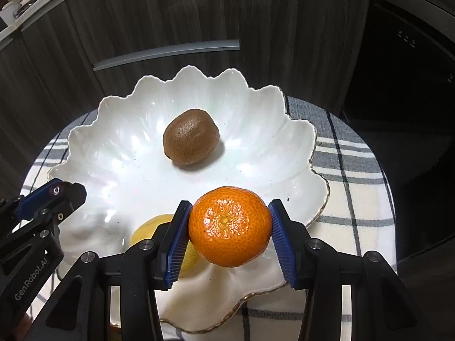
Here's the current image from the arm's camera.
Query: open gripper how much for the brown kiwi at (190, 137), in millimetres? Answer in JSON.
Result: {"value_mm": 64}
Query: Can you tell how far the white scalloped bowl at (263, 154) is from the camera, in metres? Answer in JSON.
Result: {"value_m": 0.224}
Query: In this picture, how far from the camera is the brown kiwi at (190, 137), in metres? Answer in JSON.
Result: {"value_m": 0.207}
